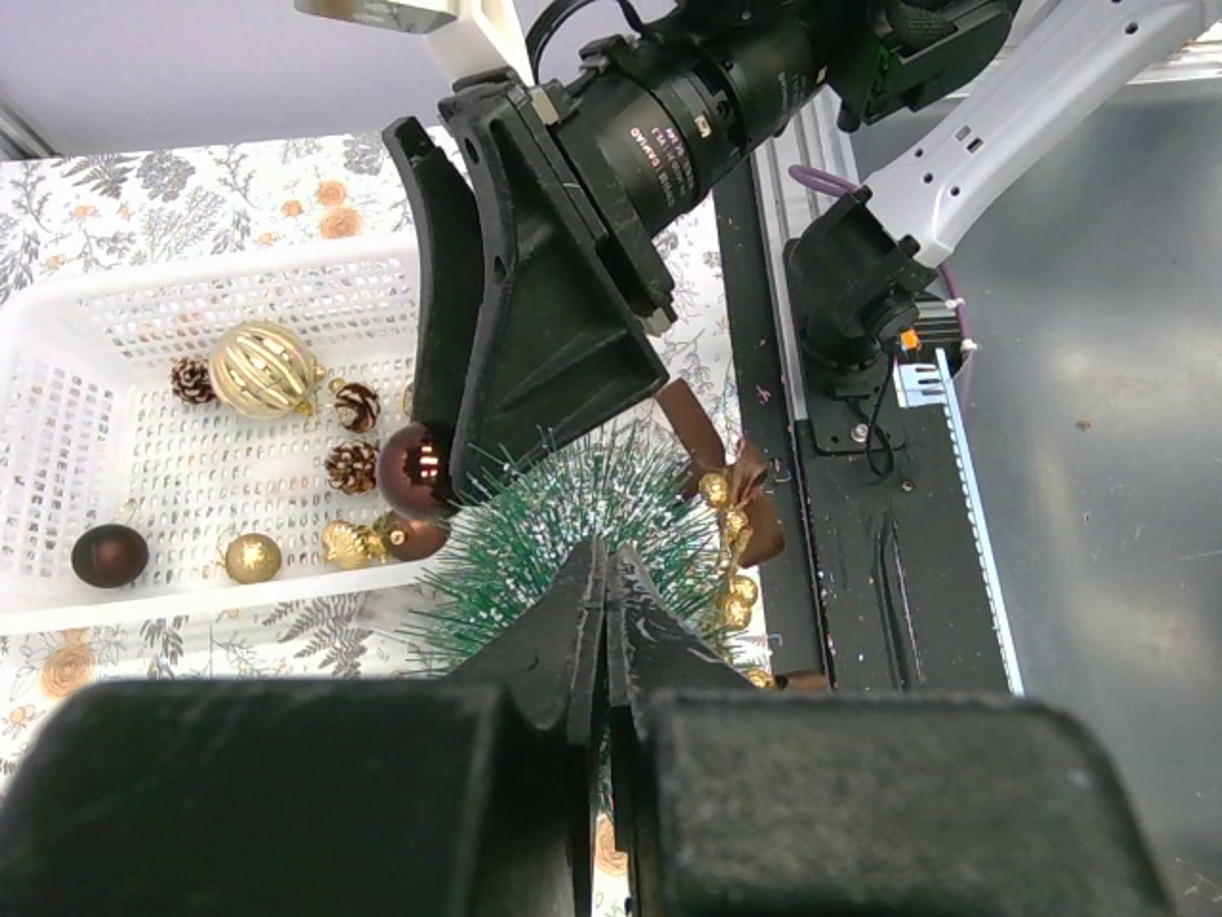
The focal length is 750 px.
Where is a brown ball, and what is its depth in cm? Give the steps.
Location: (111, 553)
Endpoints: (109, 524), (109, 587)
Apparent size = 587 - 524 = 63 px
Actual size ≈ 4.6 cm
Depth = focal length · actual size / apparent size = 750 · 4.6 / 63 = 54.8 cm
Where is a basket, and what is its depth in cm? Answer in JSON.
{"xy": [100, 440], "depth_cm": 61.3}
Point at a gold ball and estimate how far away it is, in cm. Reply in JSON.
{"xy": [252, 554], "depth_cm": 53.7}
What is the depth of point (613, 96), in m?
0.24
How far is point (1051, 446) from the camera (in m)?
0.58
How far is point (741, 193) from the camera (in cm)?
68.4
